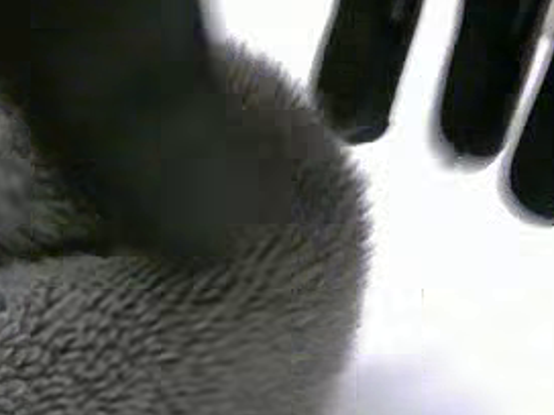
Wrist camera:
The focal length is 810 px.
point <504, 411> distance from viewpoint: 32.3 cm
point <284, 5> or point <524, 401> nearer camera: point <524, 401>
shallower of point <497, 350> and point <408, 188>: point <497, 350>
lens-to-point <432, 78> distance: 53.3 cm
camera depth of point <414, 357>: 33.3 cm
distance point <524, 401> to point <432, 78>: 26.4 cm
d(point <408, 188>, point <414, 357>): 10.9 cm
